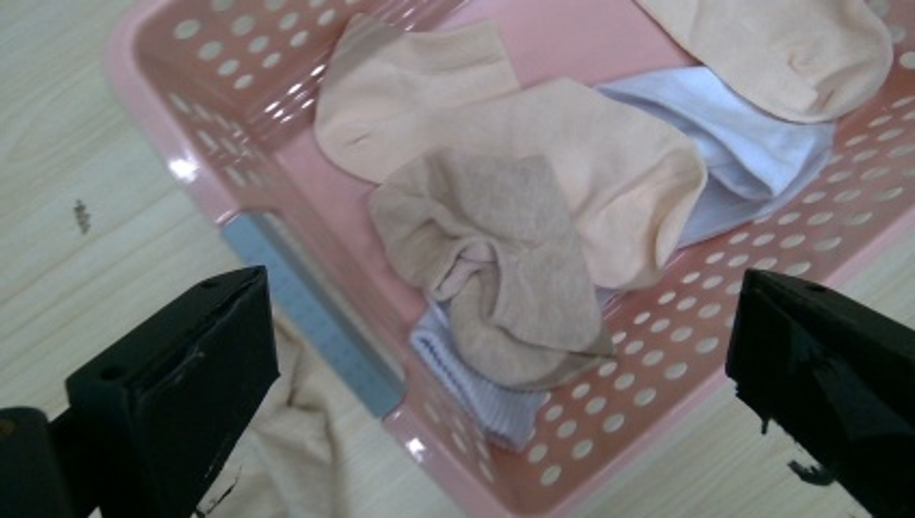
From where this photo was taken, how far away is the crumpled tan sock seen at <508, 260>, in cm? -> 20.1cm
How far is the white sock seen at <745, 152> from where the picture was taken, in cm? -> 20.0cm
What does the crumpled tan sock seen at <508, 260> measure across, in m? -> 0.071m
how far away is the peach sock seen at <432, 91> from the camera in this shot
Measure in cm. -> 22.0cm
